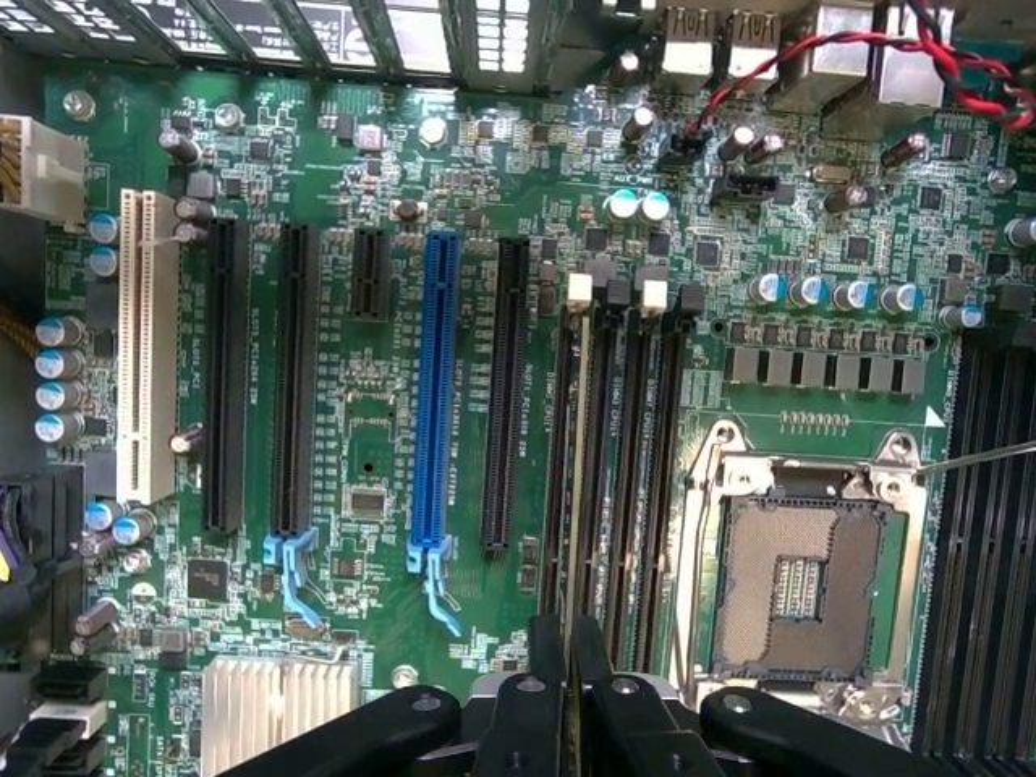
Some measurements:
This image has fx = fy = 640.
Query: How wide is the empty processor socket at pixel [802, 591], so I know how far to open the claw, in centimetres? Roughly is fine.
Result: It's about 5 cm across.
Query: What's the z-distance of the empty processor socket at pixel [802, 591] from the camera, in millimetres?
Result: Close to 202 mm.
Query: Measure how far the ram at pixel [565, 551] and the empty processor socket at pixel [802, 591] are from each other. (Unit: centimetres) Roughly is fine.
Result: ~8 cm
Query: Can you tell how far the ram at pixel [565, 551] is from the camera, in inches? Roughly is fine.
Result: Maybe 8 in.
